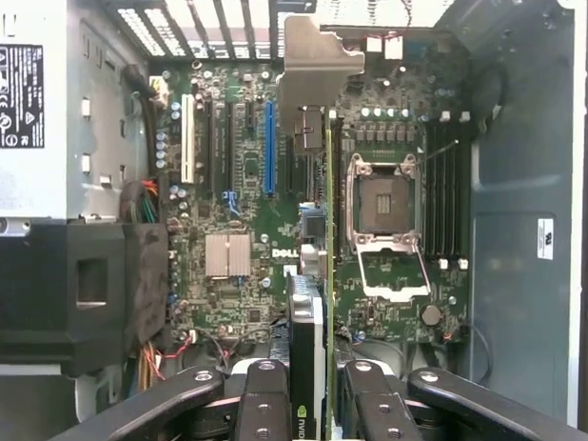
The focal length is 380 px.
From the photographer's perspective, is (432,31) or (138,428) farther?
(432,31)

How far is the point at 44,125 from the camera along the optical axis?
23.0 centimetres

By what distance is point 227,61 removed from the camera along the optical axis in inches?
14.94

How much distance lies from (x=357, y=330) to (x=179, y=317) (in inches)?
7.18

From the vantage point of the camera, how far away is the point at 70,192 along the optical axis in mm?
238

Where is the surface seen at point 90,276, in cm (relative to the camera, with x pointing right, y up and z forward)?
(-13.4, -3.7, 24.4)

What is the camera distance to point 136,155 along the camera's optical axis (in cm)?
34.5

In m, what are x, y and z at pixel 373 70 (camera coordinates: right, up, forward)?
(0.081, 0.154, 0.383)

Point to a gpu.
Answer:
(314, 66)

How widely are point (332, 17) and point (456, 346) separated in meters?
0.351

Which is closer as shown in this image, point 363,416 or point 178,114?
point 363,416

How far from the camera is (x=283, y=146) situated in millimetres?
381

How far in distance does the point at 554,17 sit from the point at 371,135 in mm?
167

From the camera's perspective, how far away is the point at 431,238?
15.17 inches

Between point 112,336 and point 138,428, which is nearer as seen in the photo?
point 138,428

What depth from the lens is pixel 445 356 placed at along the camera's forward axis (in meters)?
0.402

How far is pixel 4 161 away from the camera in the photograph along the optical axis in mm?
228

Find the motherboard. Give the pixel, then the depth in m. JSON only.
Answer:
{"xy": [235, 200], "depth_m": 0.380}

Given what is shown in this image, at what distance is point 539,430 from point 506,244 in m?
0.289
